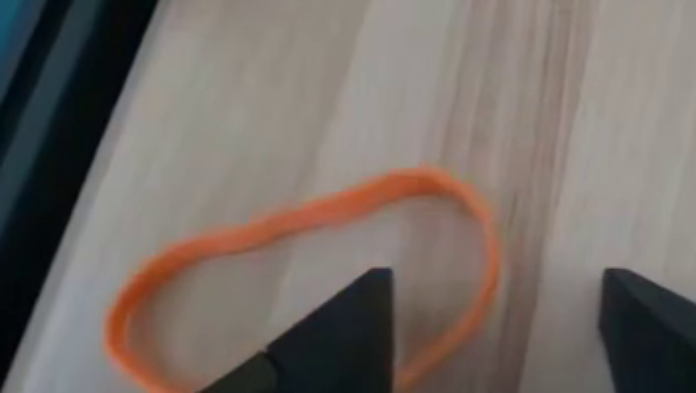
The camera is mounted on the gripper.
Q1. Does the camera see pixel (247, 103) at a greater distance than pixel (667, 127)?
A1. yes

Q2. how far is it pixel (667, 127) to pixel (247, 103)
Roughly is fine.
A2. My estimate is 0.08 m.

Q3. Pixel (525, 58) or pixel (81, 119), farther from camera?
A3. Pixel (81, 119), it's more distant.

Q4. i need the depth for pixel (444, 243)
Roughly is fine.
A4. Approximately 0.11 m.

